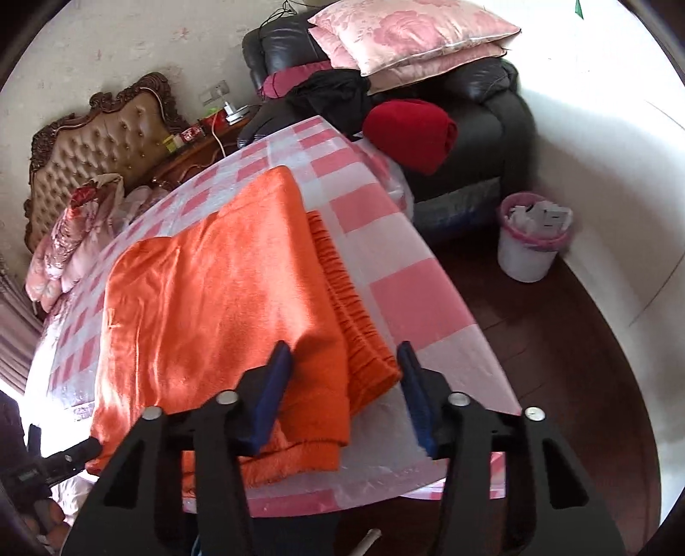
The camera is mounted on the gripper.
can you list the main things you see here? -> there's a piece of clothing on a covered table, a black armchair with pillows, a small bin, a tufted headboard and a two-fingered gripper.
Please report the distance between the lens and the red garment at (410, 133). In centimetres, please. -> 50.0cm.
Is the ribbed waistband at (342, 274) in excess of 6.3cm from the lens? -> Yes.
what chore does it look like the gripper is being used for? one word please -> folding
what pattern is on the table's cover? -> it has a pinkish-red and white checked pattern.
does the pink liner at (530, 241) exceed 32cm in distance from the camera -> Yes.
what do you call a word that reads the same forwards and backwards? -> a word like that is called a palindrome.
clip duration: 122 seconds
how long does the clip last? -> the clip lasts 122 seconds.
